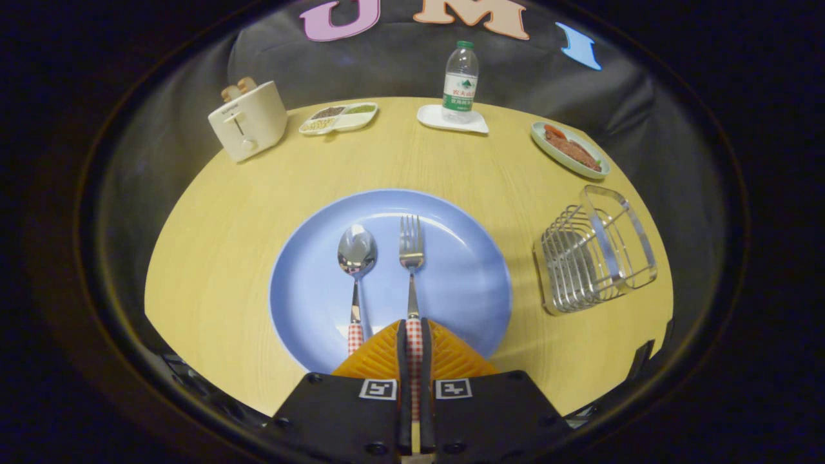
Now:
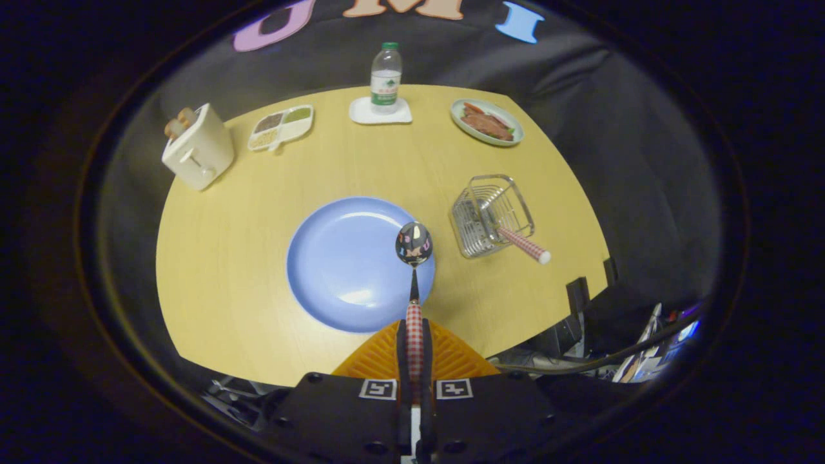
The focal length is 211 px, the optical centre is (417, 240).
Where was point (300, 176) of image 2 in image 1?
[343, 165]
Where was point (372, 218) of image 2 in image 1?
[424, 228]
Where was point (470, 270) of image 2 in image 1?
[548, 329]
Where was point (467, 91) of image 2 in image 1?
[545, 119]
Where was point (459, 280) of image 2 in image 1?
[530, 343]
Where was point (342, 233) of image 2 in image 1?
[373, 241]
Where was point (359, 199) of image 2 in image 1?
[411, 198]
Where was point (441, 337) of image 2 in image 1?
on the gripper
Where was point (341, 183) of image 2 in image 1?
[392, 180]
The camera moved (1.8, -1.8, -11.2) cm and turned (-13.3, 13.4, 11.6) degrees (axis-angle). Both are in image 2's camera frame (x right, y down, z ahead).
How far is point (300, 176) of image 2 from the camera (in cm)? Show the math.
Match in image 1: (343, 165)
Lens distortion: too large to triangulate
Estimated depth ≈ 31.9 cm
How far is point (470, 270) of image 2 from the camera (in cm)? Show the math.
Match in image 1: (548, 329)
Lens distortion: too large to triangulate
Estimated depth ≈ 31.3 cm
